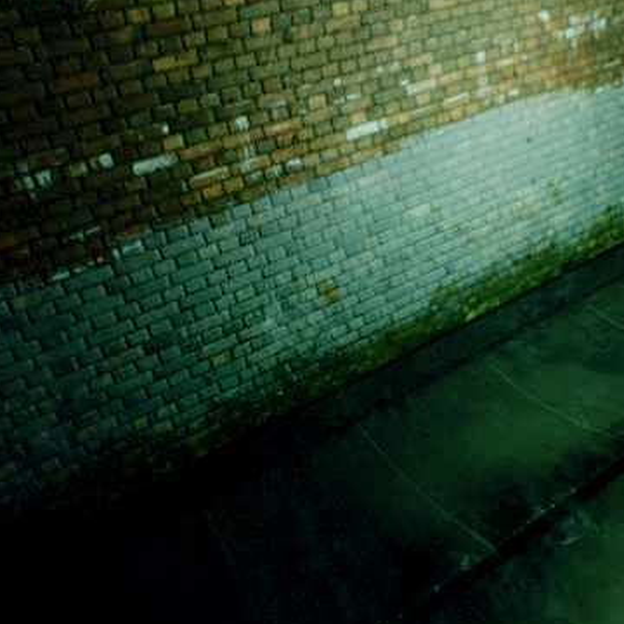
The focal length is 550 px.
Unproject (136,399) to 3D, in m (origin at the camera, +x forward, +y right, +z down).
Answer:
(3.64, -1.16, 0.57)

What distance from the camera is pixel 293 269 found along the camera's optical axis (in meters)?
4.03

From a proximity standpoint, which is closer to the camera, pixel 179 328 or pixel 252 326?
pixel 179 328

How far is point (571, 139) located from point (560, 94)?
42cm

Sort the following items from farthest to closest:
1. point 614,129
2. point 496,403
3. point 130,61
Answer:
point 614,129 > point 496,403 > point 130,61

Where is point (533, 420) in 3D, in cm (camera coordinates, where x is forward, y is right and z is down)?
(416, 160, 78)

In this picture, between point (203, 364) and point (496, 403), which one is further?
point (496, 403)

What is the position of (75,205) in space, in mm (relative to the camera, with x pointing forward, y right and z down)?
(3267, -1433, -649)

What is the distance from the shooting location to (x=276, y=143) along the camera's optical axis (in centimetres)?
380

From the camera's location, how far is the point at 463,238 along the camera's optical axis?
4.73 m

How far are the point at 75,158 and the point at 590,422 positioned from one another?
385 cm

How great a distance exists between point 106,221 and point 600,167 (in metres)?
4.60

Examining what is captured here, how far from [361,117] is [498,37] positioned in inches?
58.8

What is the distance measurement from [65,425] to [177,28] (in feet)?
8.35

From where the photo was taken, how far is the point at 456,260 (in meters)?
4.73

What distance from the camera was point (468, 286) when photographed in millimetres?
4829

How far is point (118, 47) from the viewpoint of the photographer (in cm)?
314

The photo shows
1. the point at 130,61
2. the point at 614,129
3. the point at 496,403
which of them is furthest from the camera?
the point at 614,129

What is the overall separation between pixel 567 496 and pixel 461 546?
740 millimetres

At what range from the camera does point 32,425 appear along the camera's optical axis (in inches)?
132

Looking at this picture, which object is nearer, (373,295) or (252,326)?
(252,326)

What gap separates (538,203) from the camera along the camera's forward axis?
508 cm

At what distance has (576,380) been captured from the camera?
447cm
